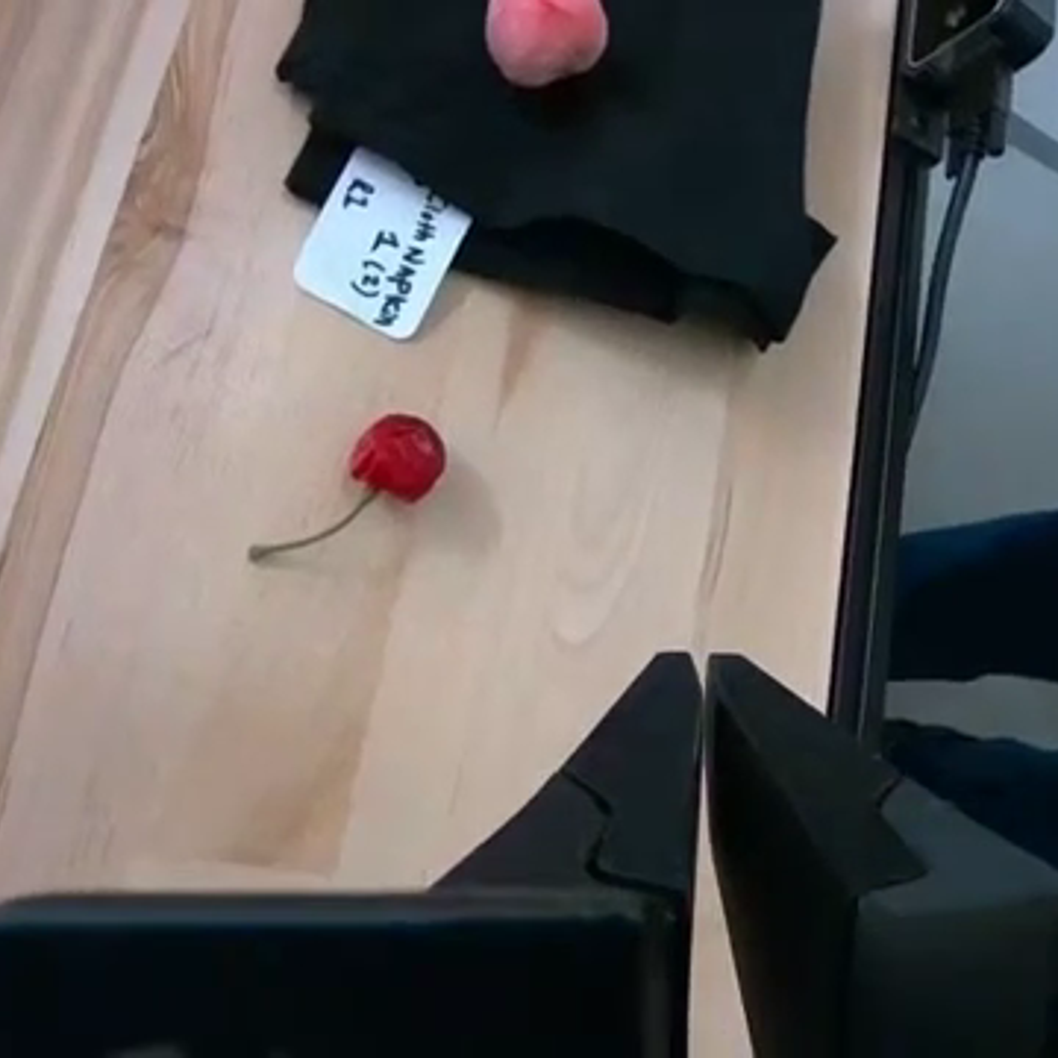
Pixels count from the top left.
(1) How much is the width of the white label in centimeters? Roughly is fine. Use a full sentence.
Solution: Edge to edge, the white label spans 4 cm.
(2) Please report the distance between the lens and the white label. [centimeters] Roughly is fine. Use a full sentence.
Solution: The white label lies at roughly 26 cm from the camera.
